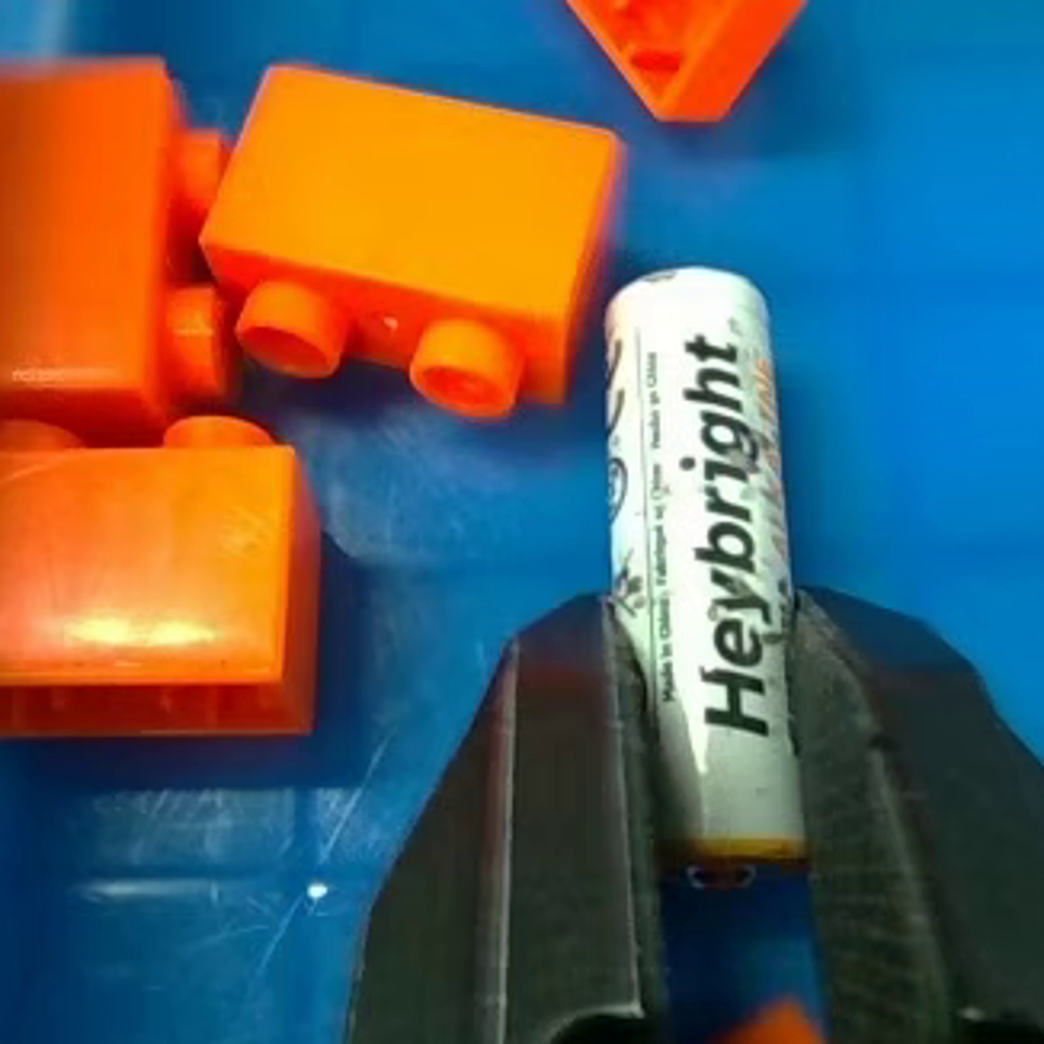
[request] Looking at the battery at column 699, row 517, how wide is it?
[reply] 1.3 cm.
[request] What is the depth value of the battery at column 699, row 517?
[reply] 9.5 cm.
